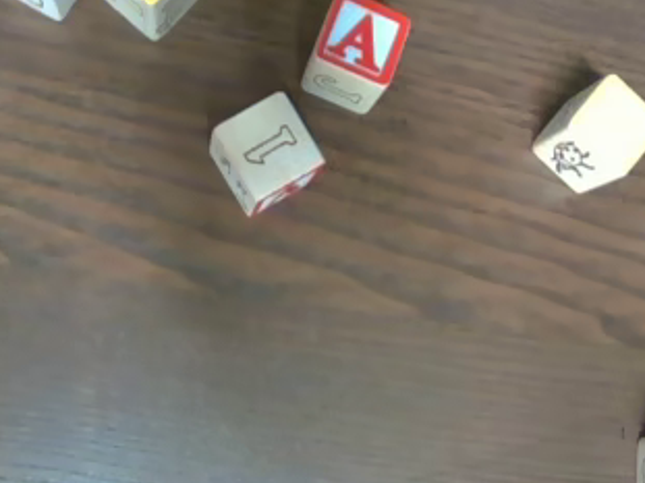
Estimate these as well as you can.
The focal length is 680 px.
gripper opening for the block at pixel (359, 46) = 1.1 in
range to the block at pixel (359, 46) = 9.5 in
